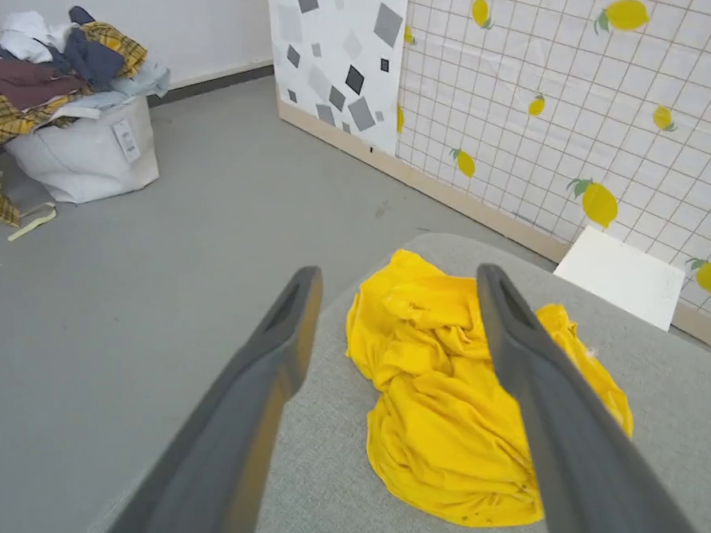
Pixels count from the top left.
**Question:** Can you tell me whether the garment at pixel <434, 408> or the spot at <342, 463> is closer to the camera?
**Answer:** The garment at pixel <434, 408>

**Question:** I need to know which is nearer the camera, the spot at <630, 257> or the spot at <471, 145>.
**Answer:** The spot at <630, 257>

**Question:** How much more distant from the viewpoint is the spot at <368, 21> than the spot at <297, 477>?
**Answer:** Around 67.6 cm

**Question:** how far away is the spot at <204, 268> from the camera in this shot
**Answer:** Around 94.0 cm

